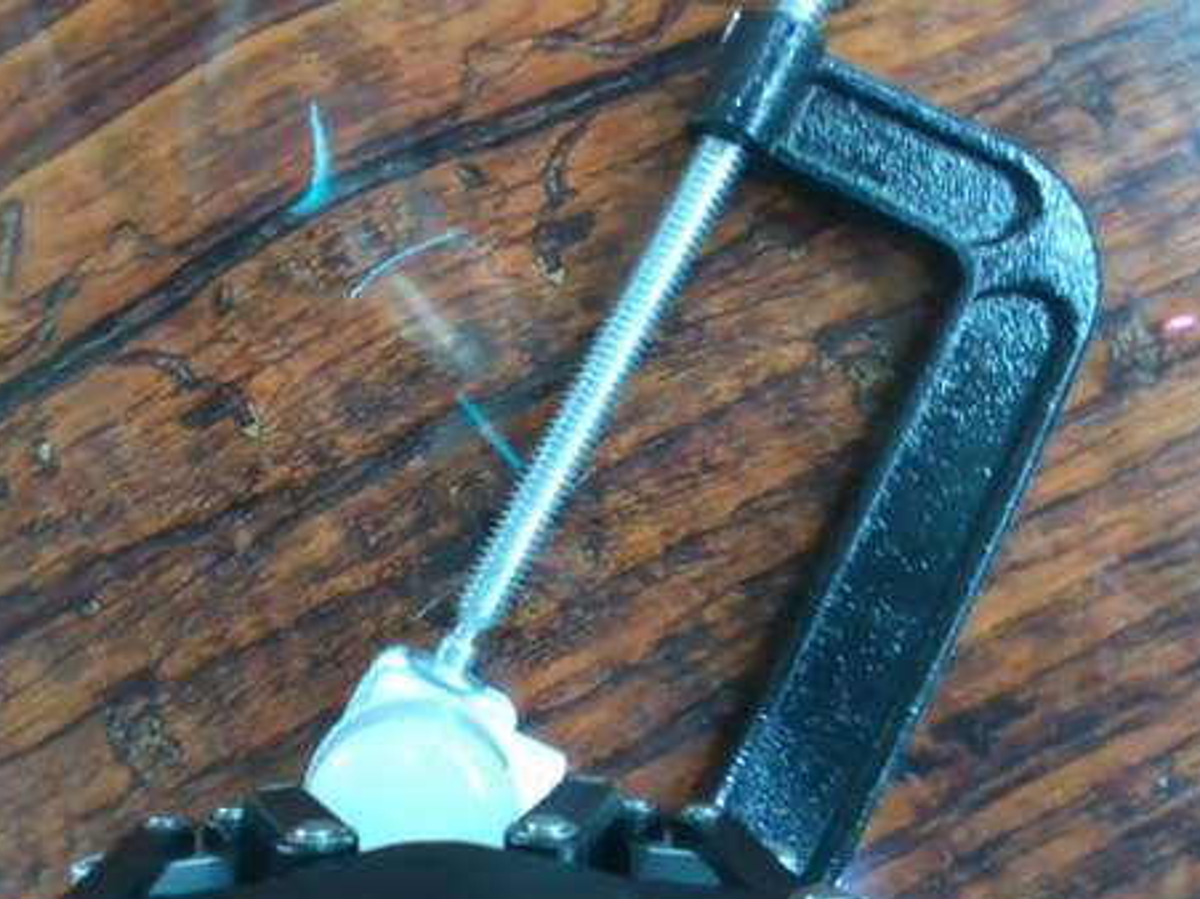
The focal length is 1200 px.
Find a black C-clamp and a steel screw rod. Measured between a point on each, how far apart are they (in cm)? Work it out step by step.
Black C-clamp: at (868, 144), depth: about 35.2 cm
Steel screw rod: at (717, 160), depth: about 34.5 cm
Gap in the image plane: about 4.6 cm
Depth gap = 35.2 - 34.5 = 0.7 cm
Total distance = sqrt(gap in the image plane^2 + depth gap^2) = sqrt(4.6^2 + 0.7^2) = 4.7 cm
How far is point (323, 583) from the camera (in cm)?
36.6
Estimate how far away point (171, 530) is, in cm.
36.8
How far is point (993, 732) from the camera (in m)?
0.355
